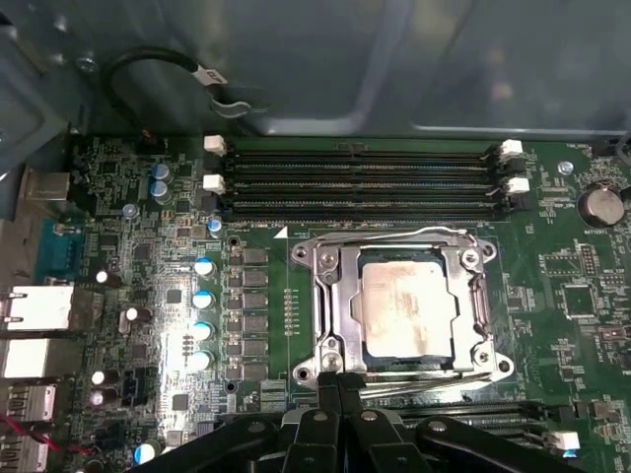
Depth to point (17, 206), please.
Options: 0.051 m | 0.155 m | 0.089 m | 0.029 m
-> 0.155 m
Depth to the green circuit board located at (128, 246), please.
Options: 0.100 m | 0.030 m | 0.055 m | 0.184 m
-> 0.184 m
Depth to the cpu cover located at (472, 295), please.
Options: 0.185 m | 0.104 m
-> 0.185 m
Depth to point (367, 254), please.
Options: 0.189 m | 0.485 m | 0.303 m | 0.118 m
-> 0.189 m
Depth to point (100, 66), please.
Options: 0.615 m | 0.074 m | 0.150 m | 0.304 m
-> 0.150 m
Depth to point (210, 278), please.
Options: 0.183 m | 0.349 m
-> 0.183 m
